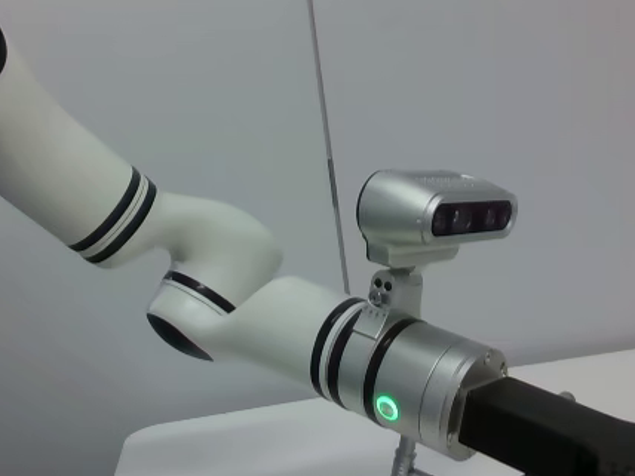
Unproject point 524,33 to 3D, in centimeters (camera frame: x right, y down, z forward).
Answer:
(19.5, -19.3, 85.6)

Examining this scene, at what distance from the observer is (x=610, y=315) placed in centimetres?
91.5

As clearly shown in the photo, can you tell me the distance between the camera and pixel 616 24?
86.3 cm

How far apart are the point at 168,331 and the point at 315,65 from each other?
1.144 feet

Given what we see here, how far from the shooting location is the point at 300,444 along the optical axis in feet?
2.52

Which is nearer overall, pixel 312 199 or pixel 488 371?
pixel 488 371

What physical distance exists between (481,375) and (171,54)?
1.507 ft

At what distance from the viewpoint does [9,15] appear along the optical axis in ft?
2.63

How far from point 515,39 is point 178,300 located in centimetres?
45.3

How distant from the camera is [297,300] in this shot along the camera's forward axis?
568mm

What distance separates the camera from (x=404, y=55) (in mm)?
847

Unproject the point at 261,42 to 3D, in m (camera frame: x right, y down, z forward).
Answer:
(-0.052, -0.182, 0.829)

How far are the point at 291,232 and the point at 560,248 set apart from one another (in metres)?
0.27

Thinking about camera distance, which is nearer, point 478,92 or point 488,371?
point 488,371

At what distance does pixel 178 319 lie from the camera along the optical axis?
0.58 metres

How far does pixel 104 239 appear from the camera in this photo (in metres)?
0.55

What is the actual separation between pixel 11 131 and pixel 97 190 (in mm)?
61

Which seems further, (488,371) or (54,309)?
(54,309)

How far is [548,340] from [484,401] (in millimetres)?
440

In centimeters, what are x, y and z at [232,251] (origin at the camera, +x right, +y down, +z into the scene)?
(-5.5, 0.9, 58.1)

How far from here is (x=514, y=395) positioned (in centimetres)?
49.9
